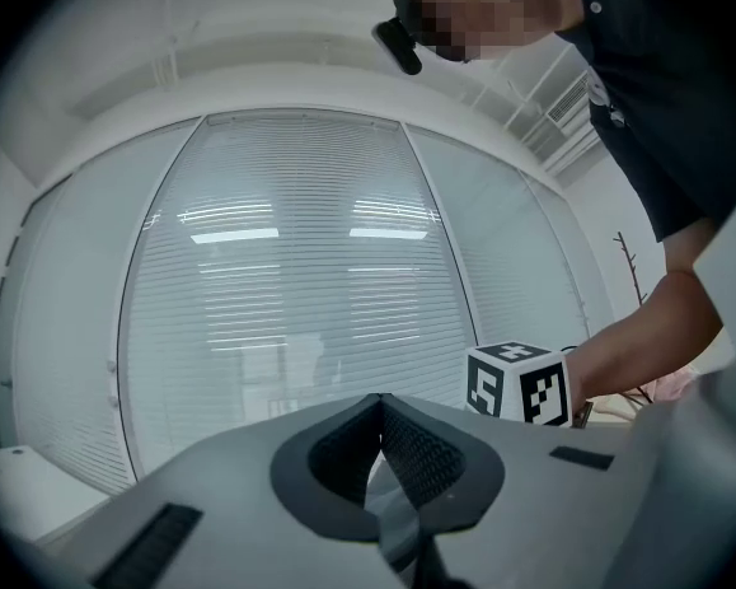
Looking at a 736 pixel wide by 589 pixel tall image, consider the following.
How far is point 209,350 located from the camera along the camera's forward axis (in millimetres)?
397

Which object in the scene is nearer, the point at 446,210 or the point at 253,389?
the point at 253,389

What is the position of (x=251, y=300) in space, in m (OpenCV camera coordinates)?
(-0.304, 0.015, 0.461)

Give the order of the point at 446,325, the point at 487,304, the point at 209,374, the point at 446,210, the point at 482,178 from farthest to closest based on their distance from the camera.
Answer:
1. the point at 482,178
2. the point at 446,210
3. the point at 487,304
4. the point at 446,325
5. the point at 209,374

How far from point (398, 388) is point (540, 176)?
2417mm

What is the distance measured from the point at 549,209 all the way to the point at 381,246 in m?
1.625

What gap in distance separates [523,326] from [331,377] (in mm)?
745

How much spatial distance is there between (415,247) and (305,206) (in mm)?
384

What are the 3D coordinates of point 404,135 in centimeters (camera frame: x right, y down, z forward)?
(18.8, -86.9, 86.5)

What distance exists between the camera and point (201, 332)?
0.405 metres

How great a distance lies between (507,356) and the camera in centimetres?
12.6

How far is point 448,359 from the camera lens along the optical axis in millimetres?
525

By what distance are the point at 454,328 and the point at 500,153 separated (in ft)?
5.376

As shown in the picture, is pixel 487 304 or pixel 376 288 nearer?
pixel 376 288

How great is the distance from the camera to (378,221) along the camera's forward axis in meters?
0.624

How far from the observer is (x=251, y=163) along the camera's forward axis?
0.598 m

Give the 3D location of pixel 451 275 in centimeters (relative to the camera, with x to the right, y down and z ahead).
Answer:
(28.7, -6.7, 62.2)

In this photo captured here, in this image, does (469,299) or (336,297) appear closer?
(336,297)

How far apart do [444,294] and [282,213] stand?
22.68 inches

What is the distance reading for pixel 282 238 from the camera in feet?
1.747

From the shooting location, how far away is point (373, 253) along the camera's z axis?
0.581 m

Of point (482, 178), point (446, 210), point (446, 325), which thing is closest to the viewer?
point (446, 325)

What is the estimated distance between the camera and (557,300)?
76.1cm
